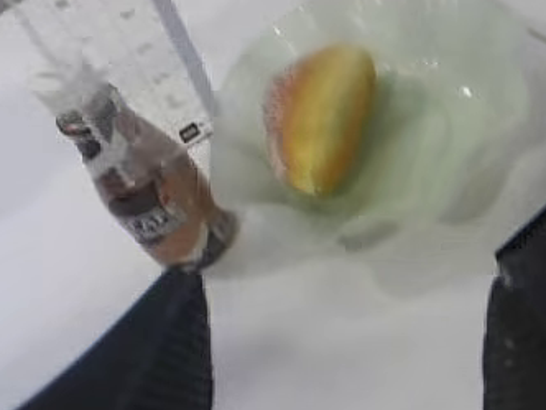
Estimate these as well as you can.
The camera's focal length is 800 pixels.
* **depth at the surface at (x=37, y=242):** 636 millimetres
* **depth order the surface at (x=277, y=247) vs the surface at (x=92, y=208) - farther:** The surface at (x=92, y=208)
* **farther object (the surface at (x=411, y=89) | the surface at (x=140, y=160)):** The surface at (x=411, y=89)
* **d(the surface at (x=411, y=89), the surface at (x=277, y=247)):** 145 millimetres
